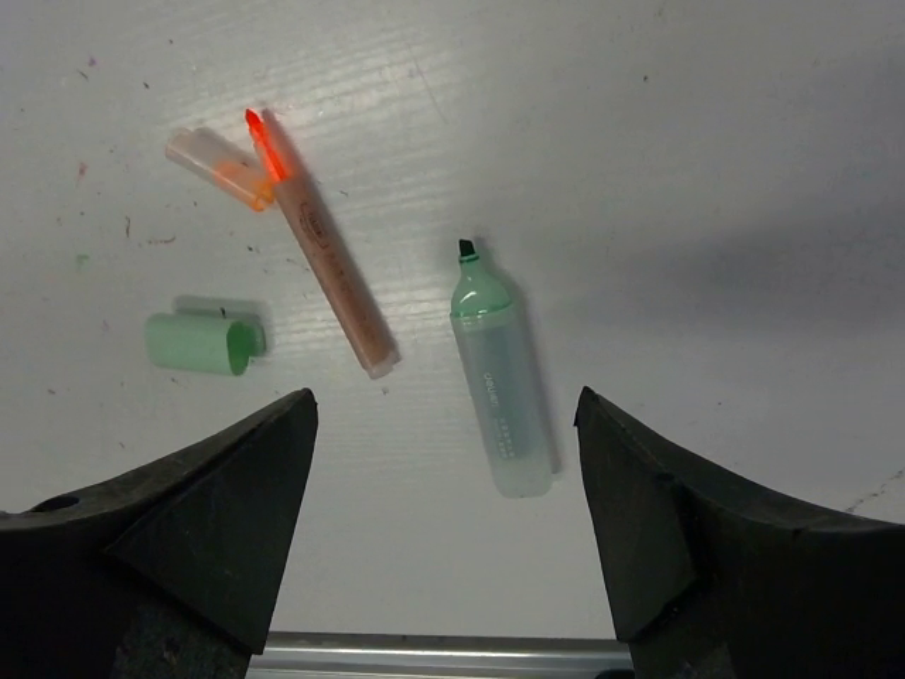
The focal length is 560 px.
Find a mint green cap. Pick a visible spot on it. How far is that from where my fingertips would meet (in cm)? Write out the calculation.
Where the fingertips would meet: pixel (444, 405), depth ~ 14.9 cm
Mint green cap: pixel (193, 343), depth ~ 22.1 cm
Ahead = object depth - fingertip depth = 22.1 - 14.9 = 7.2 cm
Right of the fingertips ~ -10.3 cm
Down from the fingertips ~ -1.6 cm
Distance = sqrt(ahead**2 + right**2 + down**2) = sqrt(7.2**2 + (-10.3)**2 + (-1.6)**2) = 12.7 cm
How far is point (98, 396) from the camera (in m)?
0.265
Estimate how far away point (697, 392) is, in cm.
20.1
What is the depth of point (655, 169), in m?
0.176
